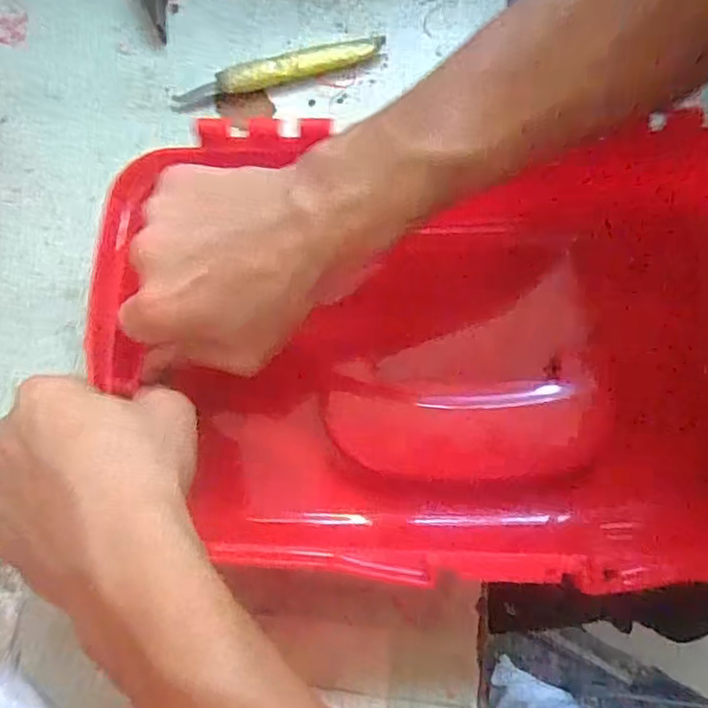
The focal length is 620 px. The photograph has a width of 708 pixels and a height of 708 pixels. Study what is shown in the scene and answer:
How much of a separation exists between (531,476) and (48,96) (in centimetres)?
38.7

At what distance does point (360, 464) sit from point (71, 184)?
255mm

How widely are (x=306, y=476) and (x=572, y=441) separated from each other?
0.459 feet

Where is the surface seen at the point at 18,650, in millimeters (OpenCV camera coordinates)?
(-166, 147, 305)

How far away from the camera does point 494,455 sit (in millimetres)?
326

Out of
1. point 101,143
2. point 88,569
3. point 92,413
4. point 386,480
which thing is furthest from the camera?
point 101,143

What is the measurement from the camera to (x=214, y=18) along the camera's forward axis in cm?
43.0

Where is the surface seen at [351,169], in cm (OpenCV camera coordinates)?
(-0.1, -7.8, 26.1)

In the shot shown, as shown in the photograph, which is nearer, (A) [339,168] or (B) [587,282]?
(A) [339,168]

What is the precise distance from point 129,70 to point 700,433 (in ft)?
1.351

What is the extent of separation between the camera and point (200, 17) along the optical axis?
430mm

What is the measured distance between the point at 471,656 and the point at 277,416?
156 mm

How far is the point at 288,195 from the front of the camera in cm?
26.2

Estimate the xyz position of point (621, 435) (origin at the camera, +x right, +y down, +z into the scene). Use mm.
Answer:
(137, 42, 318)

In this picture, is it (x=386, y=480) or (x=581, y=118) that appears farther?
(x=386, y=480)

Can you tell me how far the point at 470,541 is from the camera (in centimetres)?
31.0

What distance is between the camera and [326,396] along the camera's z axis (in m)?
0.339

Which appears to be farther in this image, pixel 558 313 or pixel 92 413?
pixel 558 313

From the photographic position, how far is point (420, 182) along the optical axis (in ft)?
0.839

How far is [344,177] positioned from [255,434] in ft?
0.485

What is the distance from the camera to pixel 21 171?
1.282 feet

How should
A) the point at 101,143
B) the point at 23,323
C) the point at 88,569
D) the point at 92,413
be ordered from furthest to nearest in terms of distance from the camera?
the point at 101,143 → the point at 23,323 → the point at 92,413 → the point at 88,569

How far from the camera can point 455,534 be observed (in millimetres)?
312
